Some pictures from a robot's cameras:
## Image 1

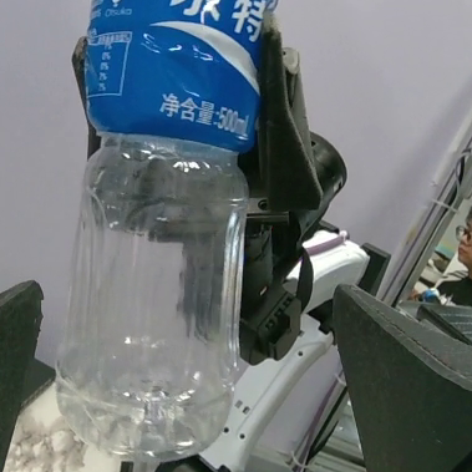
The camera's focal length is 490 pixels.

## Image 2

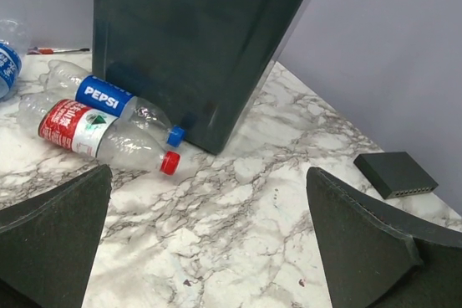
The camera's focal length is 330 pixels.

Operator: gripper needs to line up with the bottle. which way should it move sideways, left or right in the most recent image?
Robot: Left.
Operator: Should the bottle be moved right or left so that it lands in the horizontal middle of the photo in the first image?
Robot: Right.
